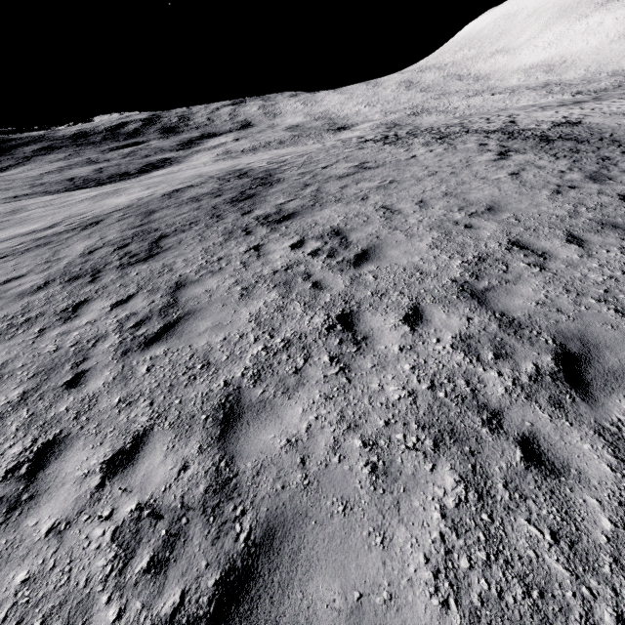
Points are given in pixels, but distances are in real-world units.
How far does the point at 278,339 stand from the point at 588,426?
3.68 m

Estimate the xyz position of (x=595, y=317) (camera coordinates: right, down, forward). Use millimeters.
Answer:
(3817, 73, 4219)

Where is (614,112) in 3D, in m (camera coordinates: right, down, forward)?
(19.04, -12.58, 19.69)

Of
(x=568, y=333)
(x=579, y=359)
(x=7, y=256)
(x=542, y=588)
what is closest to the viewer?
(x=542, y=588)

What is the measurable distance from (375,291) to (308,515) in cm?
372

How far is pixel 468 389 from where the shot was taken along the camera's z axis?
3.53 m

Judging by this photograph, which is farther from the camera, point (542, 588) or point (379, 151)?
point (379, 151)

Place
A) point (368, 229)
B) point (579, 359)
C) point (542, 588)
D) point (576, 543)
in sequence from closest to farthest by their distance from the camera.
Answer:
point (542, 588)
point (576, 543)
point (579, 359)
point (368, 229)

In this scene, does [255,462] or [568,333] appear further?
[568,333]

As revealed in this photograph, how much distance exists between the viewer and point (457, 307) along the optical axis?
15.8ft

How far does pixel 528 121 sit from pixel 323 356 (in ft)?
89.8

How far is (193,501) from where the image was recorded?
9.51 ft

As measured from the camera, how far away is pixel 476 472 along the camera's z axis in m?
2.78

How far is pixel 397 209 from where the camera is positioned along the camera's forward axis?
908 centimetres

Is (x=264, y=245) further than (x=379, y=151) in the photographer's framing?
No

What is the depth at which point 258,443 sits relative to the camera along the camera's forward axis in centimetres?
331

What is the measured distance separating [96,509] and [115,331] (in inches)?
133

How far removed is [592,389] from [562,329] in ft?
3.40

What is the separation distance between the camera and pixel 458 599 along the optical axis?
6.97 ft

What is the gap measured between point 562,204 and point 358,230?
198 inches

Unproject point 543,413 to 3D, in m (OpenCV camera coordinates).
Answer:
(2.34, 1.02, 3.16)

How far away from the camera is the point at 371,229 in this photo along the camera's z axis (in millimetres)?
8008

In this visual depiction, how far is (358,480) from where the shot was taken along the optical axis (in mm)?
2852
